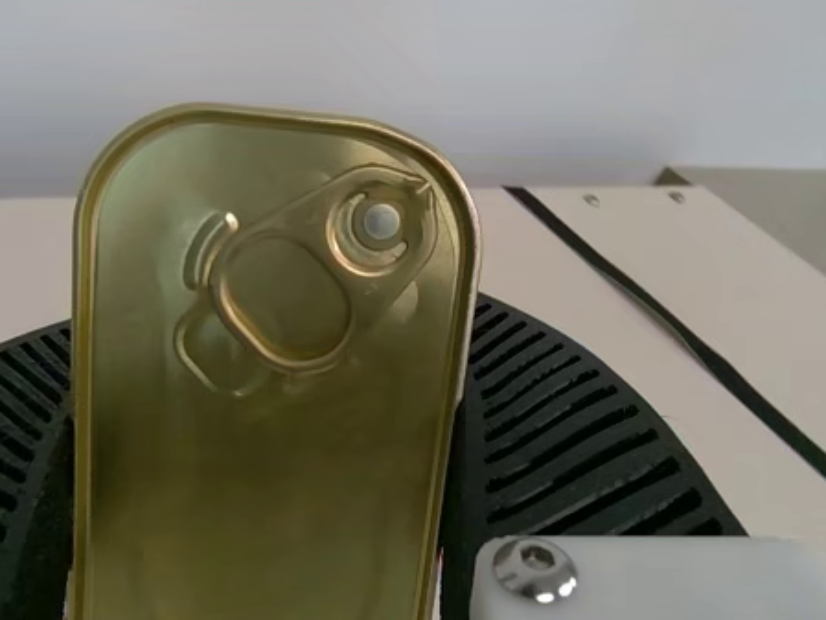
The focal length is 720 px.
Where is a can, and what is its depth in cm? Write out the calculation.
Location: (276, 262)
Edges: (76, 422), (450, 431)
Size in the image = √((450 - 76)² + (431 - 422)²) = 374 px
True size ≈ 5.1 cm
Depth = focal length × true size / size in the image = 720 × 5.1 / 374 = 9.8 cm
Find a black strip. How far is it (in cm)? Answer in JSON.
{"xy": [722, 370], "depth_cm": 45.0}
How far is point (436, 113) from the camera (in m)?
0.521
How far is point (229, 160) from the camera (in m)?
0.093
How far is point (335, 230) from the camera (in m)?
0.094
